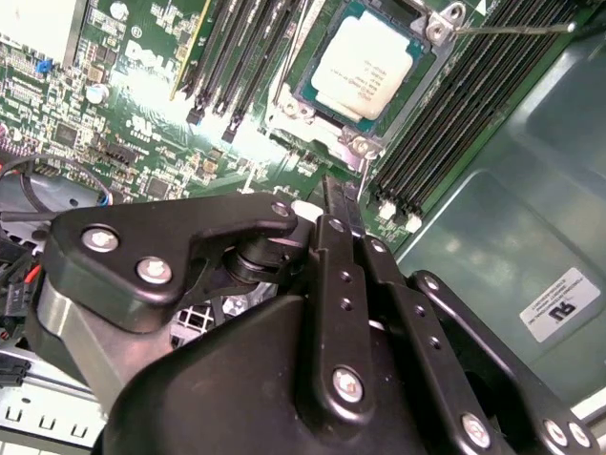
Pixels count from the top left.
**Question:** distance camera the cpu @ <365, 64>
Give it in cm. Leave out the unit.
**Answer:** 19.4

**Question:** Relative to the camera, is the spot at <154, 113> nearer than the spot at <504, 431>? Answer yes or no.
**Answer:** No

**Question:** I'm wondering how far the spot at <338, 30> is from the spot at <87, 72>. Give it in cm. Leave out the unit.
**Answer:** 13.5

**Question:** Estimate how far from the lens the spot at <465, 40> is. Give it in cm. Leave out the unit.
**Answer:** 19.7

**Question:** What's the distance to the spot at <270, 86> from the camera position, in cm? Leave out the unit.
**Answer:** 20.5

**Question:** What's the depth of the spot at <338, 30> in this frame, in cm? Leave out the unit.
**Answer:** 18.6

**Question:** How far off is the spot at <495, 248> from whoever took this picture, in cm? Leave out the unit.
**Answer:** 19.0

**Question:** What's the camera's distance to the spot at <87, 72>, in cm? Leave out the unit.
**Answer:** 20.0

